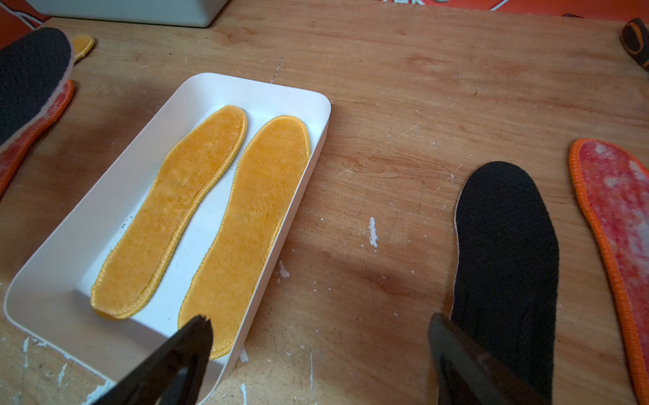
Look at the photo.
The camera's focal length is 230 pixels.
- d(the box near (x=316, y=147), the spot at pixel (x=338, y=105)) (centimeters): 10.5
- d(the spot at pixel (x=362, y=16), the spot at pixel (x=128, y=267)) (centimeters): 48.2
- d(the spot at pixel (x=522, y=67), the spot at pixel (x=439, y=148)) (centimeters): 19.1
